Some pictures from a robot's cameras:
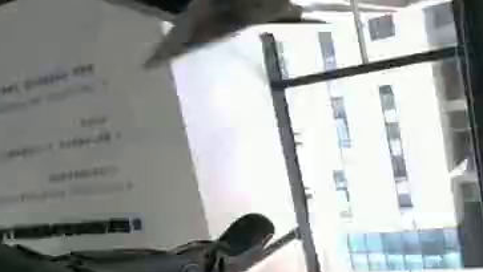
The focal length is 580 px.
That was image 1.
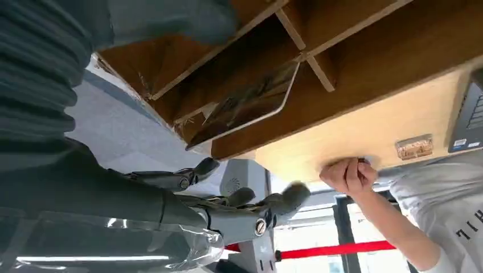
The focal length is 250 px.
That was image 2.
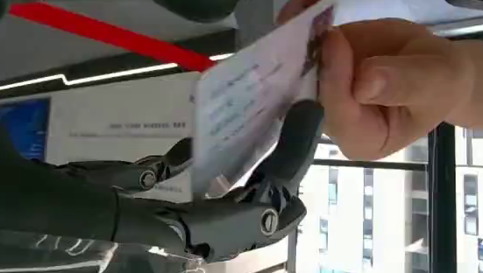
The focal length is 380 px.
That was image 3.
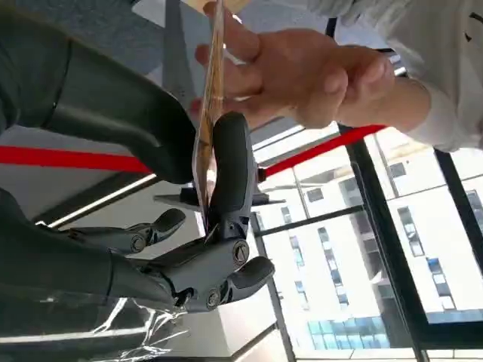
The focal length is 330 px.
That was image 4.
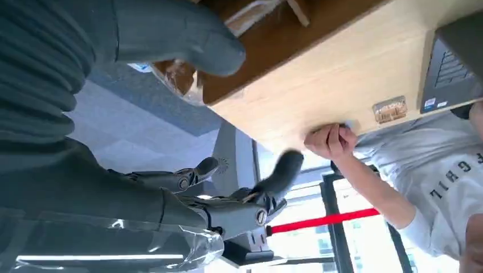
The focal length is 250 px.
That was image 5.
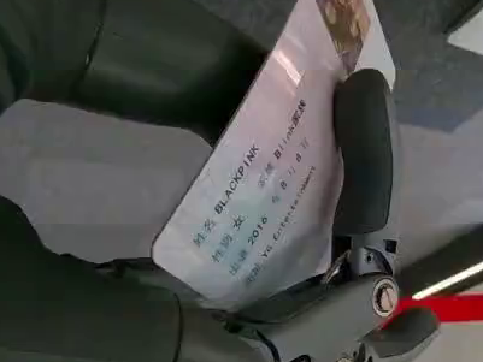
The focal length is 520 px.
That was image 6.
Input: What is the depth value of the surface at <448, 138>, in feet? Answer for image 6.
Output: 6.4 ft
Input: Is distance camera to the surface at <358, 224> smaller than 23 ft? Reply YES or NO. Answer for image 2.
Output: YES
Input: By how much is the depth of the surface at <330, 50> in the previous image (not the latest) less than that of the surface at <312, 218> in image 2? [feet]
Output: 10.8 ft
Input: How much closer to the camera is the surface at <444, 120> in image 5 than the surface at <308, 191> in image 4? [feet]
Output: 9.6 ft
